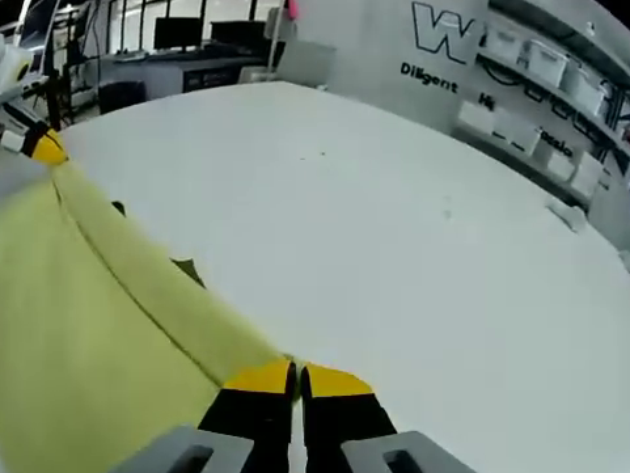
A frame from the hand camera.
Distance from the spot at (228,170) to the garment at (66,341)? 25.9cm
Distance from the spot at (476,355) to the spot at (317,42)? 258.3cm
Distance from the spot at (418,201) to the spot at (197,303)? 30.6cm
